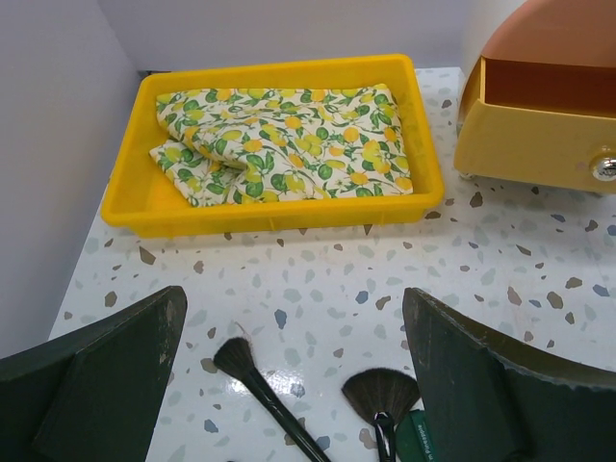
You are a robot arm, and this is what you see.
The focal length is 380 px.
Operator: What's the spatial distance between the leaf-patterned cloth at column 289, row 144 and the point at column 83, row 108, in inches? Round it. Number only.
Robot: 12
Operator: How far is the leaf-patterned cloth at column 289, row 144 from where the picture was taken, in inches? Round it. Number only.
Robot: 18
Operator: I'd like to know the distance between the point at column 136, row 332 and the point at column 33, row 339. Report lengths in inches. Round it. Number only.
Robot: 16
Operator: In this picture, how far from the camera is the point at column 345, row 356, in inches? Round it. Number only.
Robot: 15
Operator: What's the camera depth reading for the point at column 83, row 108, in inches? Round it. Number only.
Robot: 20
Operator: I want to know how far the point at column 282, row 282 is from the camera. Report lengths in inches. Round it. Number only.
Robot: 16
